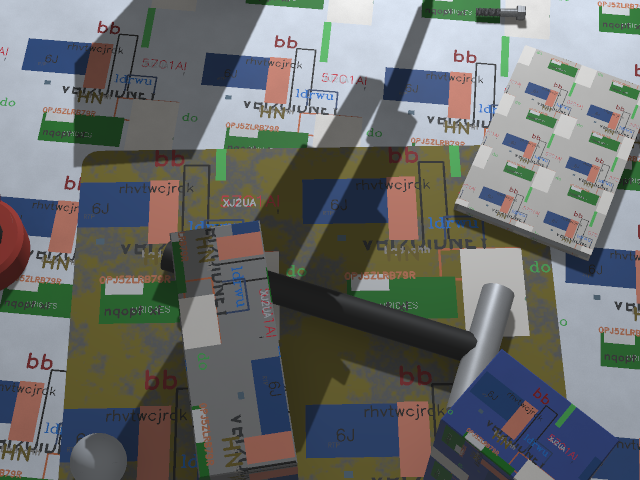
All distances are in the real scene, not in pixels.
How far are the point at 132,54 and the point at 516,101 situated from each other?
0.349 meters

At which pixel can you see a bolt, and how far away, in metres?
(503, 12), 1.138 metres

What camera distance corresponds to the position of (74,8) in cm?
115.1

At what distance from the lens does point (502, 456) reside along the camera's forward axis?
2.564ft

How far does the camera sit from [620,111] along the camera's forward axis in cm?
108.8

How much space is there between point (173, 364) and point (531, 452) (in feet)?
1.090

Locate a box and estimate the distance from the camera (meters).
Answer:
(232, 355), 0.765 meters

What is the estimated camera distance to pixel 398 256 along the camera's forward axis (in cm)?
104.0

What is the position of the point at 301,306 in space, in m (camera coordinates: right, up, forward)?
(-0.015, -0.054, 0.999)

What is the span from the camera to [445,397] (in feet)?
3.233

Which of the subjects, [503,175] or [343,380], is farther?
[503,175]

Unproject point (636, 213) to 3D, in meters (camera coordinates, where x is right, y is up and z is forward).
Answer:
(0.270, 0.023, 1.058)

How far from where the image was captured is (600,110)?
3.571ft

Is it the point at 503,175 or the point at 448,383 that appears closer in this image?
the point at 448,383

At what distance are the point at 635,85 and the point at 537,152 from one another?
0.115 metres

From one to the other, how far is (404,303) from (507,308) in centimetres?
8.5

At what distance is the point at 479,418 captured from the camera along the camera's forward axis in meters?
0.792

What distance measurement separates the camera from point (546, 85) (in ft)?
3.608

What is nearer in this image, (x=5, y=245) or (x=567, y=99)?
(x=5, y=245)
